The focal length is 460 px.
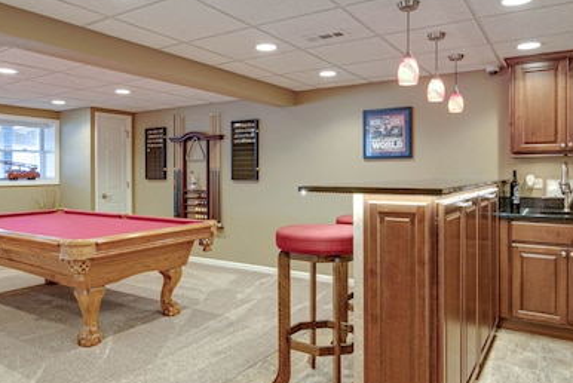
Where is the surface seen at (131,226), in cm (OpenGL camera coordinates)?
(-151, -33, -445)

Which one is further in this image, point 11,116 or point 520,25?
point 11,116

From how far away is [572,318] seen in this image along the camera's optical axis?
141 inches

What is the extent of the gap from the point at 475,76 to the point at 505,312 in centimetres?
226

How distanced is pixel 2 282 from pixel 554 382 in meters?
5.62

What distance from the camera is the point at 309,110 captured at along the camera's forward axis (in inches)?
222

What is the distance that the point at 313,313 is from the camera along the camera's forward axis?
2912mm

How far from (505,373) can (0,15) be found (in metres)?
3.86

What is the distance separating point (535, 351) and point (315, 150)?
10.2ft

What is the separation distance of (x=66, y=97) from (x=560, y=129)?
5645 millimetres

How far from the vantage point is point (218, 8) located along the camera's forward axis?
2.80 meters

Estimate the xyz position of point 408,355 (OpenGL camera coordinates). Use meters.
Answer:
(0.55, -0.73, -2.09)

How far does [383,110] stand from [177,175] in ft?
10.7

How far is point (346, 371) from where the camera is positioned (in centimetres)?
308

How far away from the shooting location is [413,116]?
4.96 metres

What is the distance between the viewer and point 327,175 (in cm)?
561

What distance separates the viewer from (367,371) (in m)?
2.20

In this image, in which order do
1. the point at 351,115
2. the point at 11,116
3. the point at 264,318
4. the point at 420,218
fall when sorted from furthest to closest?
the point at 11,116
the point at 351,115
the point at 264,318
the point at 420,218

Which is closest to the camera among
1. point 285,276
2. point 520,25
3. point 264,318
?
point 285,276

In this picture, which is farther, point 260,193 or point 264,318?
point 260,193

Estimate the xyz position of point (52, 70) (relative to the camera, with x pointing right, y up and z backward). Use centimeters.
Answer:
(-227, 118, -439)

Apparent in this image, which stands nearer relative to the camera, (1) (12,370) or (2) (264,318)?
(1) (12,370)

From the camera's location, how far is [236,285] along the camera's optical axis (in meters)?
5.33
